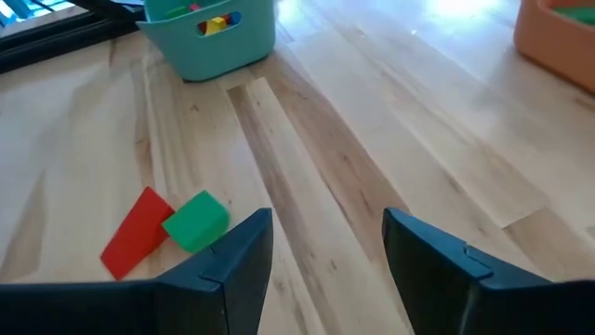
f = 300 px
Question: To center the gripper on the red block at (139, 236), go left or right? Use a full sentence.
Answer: In this image, the red block at (139, 236) sits on the gripper's left.

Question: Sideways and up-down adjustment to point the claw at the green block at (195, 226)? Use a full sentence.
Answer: In its own frame, the gripper should go toward the green block at (195, 226) by 3.4in left and 2.2in down.

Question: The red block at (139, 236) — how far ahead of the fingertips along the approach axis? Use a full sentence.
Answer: The axial distance from the jaws to the red block at (139, 236) is 3.5in.

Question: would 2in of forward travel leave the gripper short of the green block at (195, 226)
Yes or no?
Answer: yes

